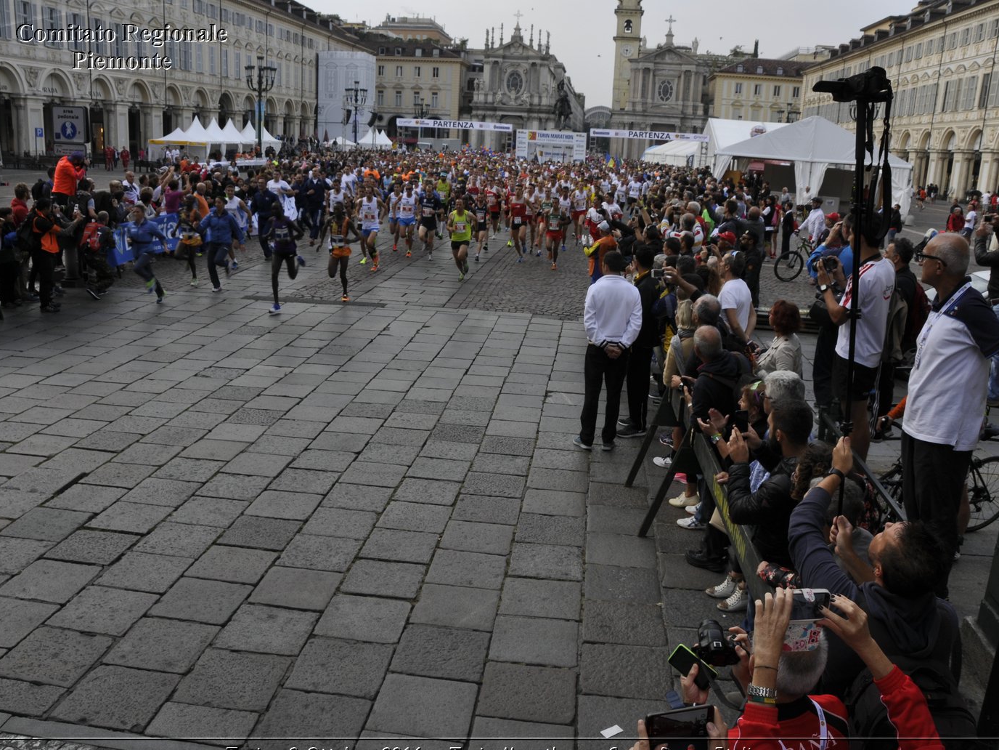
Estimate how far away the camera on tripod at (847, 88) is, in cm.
386.1
